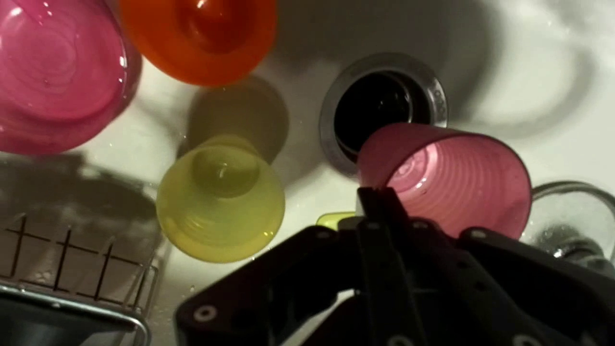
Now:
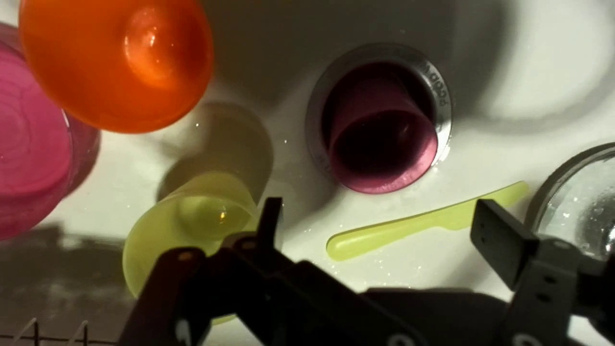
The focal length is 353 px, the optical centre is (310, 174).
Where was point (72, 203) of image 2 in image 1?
[99, 138]
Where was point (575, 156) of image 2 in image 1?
[537, 187]
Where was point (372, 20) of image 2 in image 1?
[397, 33]
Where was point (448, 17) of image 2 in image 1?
[461, 45]
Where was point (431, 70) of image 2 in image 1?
[436, 87]
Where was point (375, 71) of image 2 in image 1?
[390, 77]
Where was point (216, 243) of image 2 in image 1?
[222, 201]
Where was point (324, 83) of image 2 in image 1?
[345, 78]
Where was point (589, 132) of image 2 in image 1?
[553, 168]
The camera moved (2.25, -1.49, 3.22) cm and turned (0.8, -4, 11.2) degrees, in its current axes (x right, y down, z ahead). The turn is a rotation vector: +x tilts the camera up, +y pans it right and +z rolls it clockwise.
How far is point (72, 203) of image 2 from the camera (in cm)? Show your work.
Match in image 1: (99, 138)
Lens distortion: small
Corrected for the turn = (99, 138) rotated by (-0.8, 4, -11.2) degrees = (129, 182)
Disparity in x = 129 - 72 = 57 px
Pixels from centre = 129 - 310 = -181 px
Depth = (focal length * move right - pixels from centre * move ahead) / disparity = (353 * 2.25 - (-181) * 3.22) / 57 = (794.25 - (-582.82)) / 57 = 1377.07 / 57 = 24.2 cm
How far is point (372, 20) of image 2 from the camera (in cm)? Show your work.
Match in image 1: (397, 33)
Lens distortion: small
Corrected for the turn = (397, 33) rotated by (-0.8, 4, -11.2) degrees = (394, 20)
Disparity in x = 394 - 372 = 22 px
Pixels from centre = 394 - 310 = 84 px
Depth = (focal length * move right - pixels from centre * move ahead) / disparity = (353 * 2.25 - 84 * 3.22) / 22 = (794.25 - 270.48) / 22 = 523.77 / 22 = 23.8 cm
